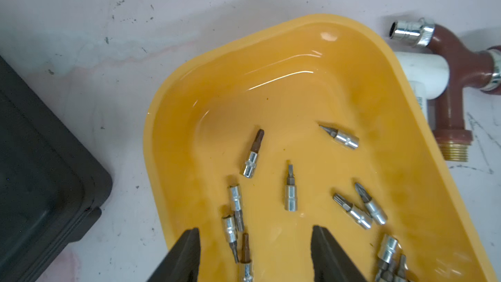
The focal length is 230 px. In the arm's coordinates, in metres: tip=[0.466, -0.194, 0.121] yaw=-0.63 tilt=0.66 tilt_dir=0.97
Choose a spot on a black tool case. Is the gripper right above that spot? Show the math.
Black tool case: pixel (19, 188)
Where the gripper would land: (258, 200)
Offset right in the image ≈ -0.141 m
Offset up in the image ≈ 0.015 m
Image right, in the arm's axes = (cos(yaw), sin(yaw)) = (cos(-0.63), sin(-0.63)) = (0.808, -0.589)
Image up, in the arm's axes = (-sin(yaw), cos(yaw)) = (0.589, 0.808)
Move = offset right × image right + offset up × image up = -0.141 × (0.808, -0.589) + 0.015 × (0.589, 0.808) = (-0.105, 0.095) m
Target = tip + move = (0.466, -0.194) + (-0.105, 0.095) = (0.361, -0.099) m
Distance to move = √((-0.105)² + 0.095²) = 0.142 m
Lined up (within 0.02 m)? 0.142 ≥ 0.02, so no
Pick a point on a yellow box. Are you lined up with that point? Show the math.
Yellow box: pixel (313, 70)
Where the gripper would land: (258, 200)
Offset right in the image ≈ 0.048 m
Offset up in the image ≈ 0.102 m
Image right, in the arm's axes = (cos(yaw), sin(yaw)) = (cos(-0.63), sin(-0.63)) = (0.808, -0.589)
Image up, in the arm's axes = (-sin(yaw), cos(yaw)) = (0.589, 0.808)
Move = offset right × image right + offset up × image up = 0.048 × (0.808, -0.589) + 0.102 × (0.589, 0.808) = (0.099, 0.054) m
Target = tip + move = (0.466, -0.194) + (0.099, 0.054) = (0.565, -0.140) m
Distance to move = √(0.099² + 0.054²) = 0.113 m
Lined up (within 0.02 m)? 0.113 ≥ 0.02, so no
